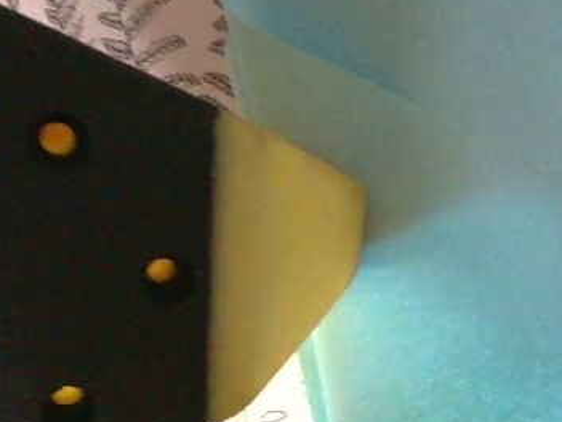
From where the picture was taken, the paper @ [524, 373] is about 8.5 centimeters away.
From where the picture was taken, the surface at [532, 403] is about 8.5 centimeters away.
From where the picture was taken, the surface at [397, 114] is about 9.6 centimeters away.
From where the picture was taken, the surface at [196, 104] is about 6.3 centimeters away.
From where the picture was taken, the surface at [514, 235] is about 8.6 centimeters away.
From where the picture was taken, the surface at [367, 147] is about 9.9 centimeters away.
